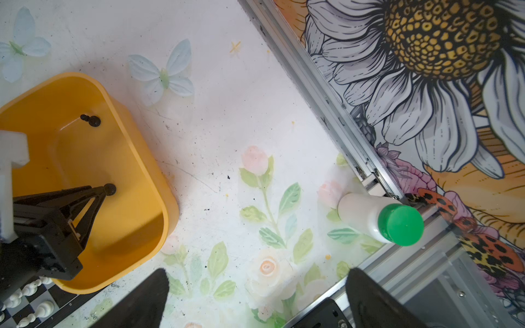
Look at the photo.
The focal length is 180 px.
How far must I translate sideways so my jaws align with the green cap near (381, 219)? 138 mm right
What depth would a depth sensor at the camera report for the green cap near (381, 219)? 201 mm
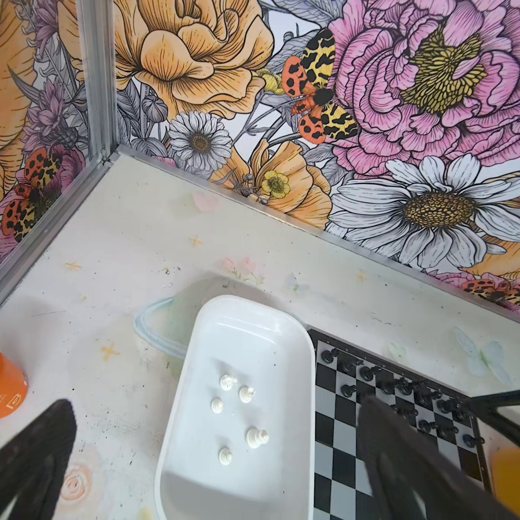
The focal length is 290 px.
How far must I translate sideways so my jaws align with the tray near (238, 304)? 31 mm right
What depth would a depth sensor at the camera report for the tray near (238, 304)? 407 mm
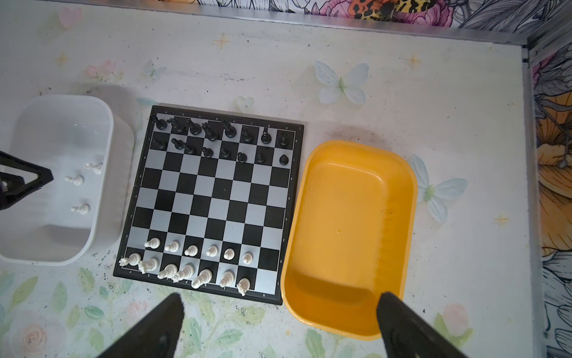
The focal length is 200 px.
How far must I translate sideways so my jaws align with the yellow tray near (349, 236)? 121 mm right
What depth would a depth sensor at the camera report for the yellow tray near (349, 236)? 341 mm
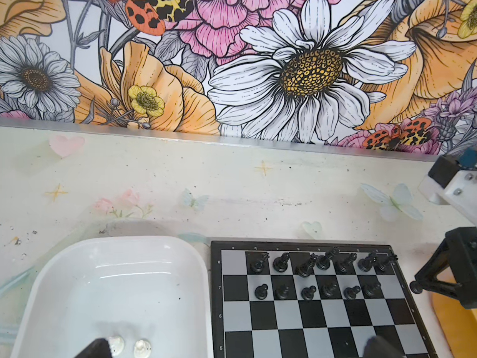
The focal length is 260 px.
How far must I translate sideways so my jaws align with the white tray near (118, 256)? 136 mm left
What depth would a depth sensor at the camera report for the white tray near (118, 256)? 299 mm
